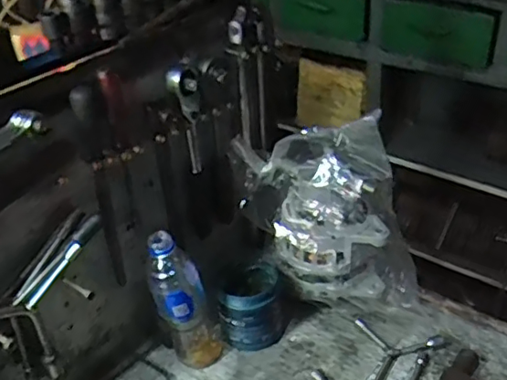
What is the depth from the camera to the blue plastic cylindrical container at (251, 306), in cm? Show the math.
Edge pixels: (257, 260), (257, 351)
True size across the view ≈ 12.9 cm
Size in pixels = 351 − 260 = 91 px
Focal length ≈ 580 px
Distance = focal length × true size / size in pixels = 580 × 12.9 / 91 = 82.2 cm
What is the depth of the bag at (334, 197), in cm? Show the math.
Edge pixels: (370, 112), (410, 307)
True size across the view ≈ 28.0 cm
Size in pixels = √((410 − 370)² + (307 − 112)²) = 199 px
Distance = focal length × true size / size in pixels = 580 × 28.0 / 199 = 81.6 cm
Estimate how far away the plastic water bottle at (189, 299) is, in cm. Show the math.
Edge pixels: (155, 231), (207, 367)
True size across the view ≈ 18.9 cm
Size in pixels = √((207 − 155)² + (367 − 231)²) = 146 px
Distance = focal length × true size / size in pixels = 580 × 18.9 / 146 = 75.1 cm
